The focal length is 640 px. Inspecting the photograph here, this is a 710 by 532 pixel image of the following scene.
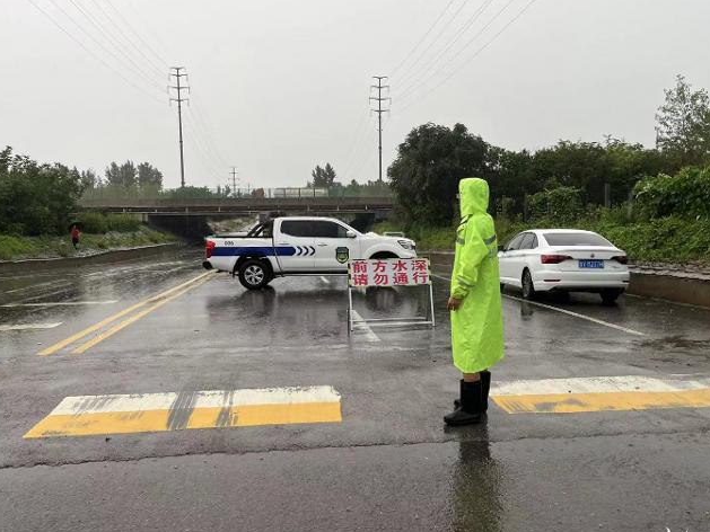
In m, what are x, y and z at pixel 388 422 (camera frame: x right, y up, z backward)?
(0.26, -1.20, -4.90)

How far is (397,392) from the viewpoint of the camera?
5.75 metres

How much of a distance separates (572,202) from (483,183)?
21.6 meters

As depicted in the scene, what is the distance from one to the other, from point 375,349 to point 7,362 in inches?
165

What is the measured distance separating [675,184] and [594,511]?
1578 cm

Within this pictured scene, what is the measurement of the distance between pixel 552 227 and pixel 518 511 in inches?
854

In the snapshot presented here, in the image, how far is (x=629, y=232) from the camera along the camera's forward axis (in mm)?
17375

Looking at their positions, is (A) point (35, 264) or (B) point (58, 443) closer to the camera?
(B) point (58, 443)

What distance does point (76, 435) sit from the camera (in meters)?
4.73

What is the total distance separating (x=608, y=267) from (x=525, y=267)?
1.69 meters

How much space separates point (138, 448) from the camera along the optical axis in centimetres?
444

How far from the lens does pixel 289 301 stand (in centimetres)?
1326

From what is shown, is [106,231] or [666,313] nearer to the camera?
[666,313]

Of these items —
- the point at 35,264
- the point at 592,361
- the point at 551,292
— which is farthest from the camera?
the point at 35,264

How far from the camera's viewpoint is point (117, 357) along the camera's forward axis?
24.8 ft

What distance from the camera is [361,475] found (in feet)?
12.8

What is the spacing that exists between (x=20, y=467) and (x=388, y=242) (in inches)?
488

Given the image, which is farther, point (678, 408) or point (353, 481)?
point (678, 408)

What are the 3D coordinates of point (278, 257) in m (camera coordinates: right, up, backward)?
(-1.88, 0.20, -15.81)

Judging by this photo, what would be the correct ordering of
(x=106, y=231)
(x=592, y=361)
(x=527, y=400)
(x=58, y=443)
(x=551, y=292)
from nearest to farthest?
(x=58, y=443)
(x=527, y=400)
(x=592, y=361)
(x=551, y=292)
(x=106, y=231)

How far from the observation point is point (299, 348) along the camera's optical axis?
26.0ft

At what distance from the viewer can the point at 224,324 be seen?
10197 mm

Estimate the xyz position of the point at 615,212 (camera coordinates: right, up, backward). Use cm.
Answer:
(843, 173, -2040)
